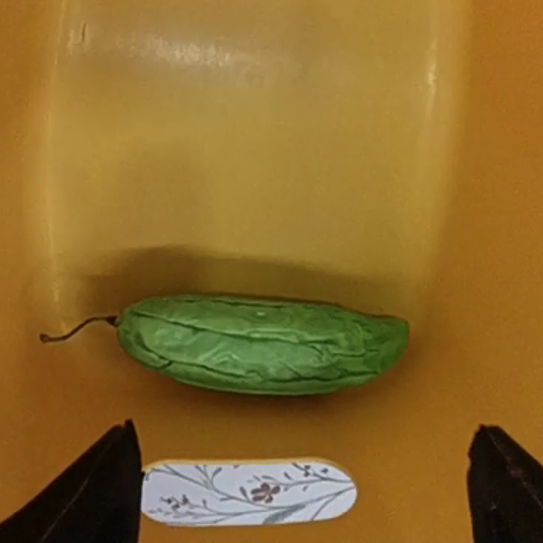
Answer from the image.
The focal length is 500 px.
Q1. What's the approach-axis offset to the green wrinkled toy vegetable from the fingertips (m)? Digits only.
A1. 0.081

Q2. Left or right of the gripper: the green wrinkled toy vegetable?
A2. left

